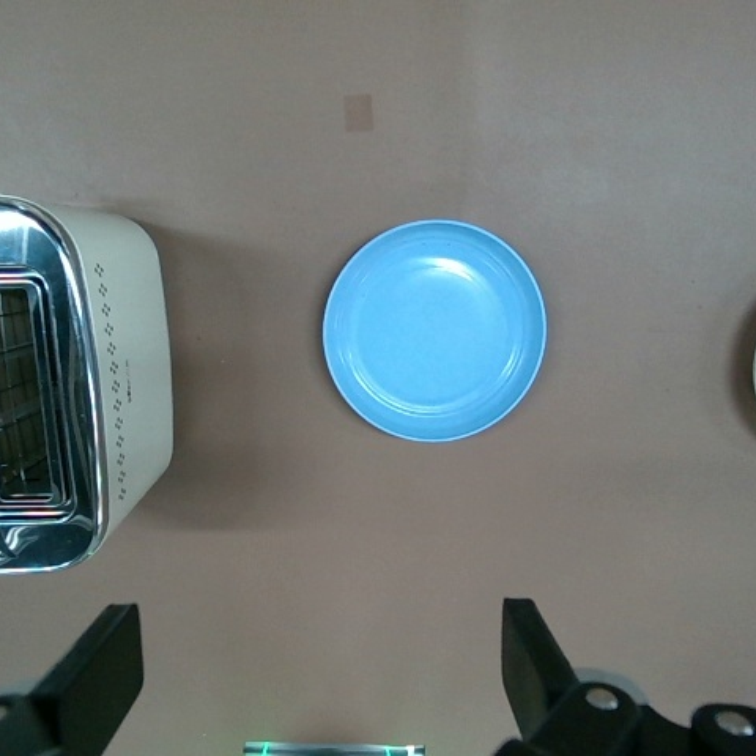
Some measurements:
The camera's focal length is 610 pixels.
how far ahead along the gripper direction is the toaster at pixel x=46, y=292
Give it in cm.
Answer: 22 centimeters from the fingertips.
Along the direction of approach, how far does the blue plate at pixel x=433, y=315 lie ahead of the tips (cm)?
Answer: Roughly 40 centimeters ahead of the tips.
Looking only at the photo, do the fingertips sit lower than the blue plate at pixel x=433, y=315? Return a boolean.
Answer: True.
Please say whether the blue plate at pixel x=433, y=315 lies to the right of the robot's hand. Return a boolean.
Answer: True
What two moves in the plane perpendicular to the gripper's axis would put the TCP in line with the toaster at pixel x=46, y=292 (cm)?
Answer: Aligning the claw with the toaster at pixel x=46, y=292 in the gripper frame takes 19 centimeters to the left and 10 centimeters up.
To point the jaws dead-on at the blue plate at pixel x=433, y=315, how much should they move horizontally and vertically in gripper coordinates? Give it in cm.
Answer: It's 7 centimeters to the right and 9 centimeters up.
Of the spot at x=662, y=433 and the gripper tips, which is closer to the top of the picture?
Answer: The spot at x=662, y=433 is closer to the top edge than the gripper tips.
